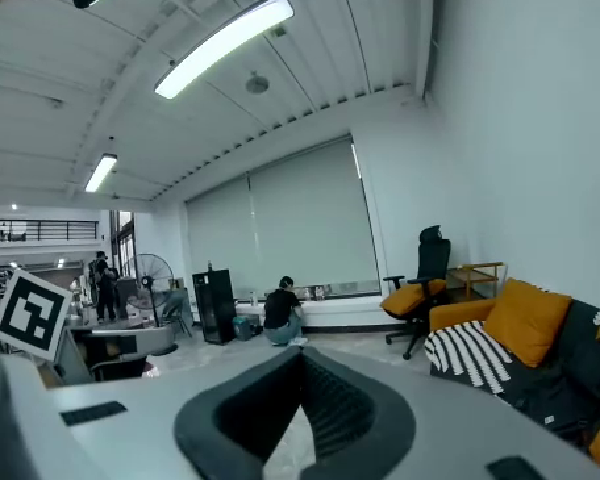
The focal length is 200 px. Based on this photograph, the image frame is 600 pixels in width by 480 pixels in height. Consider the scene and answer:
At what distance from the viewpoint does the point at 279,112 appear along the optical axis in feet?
7.72

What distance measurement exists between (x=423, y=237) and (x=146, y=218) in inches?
225.77

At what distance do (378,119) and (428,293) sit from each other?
211.1 centimetres

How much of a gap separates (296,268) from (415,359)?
1.89m

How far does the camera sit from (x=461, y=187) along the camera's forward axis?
69.31 inches

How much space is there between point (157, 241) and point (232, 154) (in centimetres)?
284.6

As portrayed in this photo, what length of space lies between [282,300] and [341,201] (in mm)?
1480

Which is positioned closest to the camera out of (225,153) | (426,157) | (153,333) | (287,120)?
(153,333)

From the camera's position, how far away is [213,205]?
357.1 cm

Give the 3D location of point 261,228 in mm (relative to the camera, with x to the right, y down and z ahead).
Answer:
(-615, -191, 3107)

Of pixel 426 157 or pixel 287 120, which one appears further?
pixel 287 120

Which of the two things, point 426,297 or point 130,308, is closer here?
point 426,297

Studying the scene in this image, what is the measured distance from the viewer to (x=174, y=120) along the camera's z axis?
6.585ft

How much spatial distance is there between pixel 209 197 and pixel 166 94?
248.6cm

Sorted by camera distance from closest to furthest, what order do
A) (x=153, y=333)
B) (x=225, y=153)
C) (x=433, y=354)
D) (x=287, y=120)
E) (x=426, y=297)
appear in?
1. (x=153, y=333)
2. (x=433, y=354)
3. (x=426, y=297)
4. (x=287, y=120)
5. (x=225, y=153)

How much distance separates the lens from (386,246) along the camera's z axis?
2182mm

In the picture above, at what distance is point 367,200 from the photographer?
7.477 ft

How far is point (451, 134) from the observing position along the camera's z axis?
65.19 inches

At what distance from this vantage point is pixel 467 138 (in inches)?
53.80

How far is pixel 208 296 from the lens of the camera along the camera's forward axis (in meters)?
2.56

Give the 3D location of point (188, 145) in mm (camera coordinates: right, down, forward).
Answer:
(-1645, -1425, 2606)

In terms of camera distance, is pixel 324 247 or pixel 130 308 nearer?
pixel 324 247

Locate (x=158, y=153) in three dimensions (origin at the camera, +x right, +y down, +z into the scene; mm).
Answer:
(-2144, -1349, 2549)
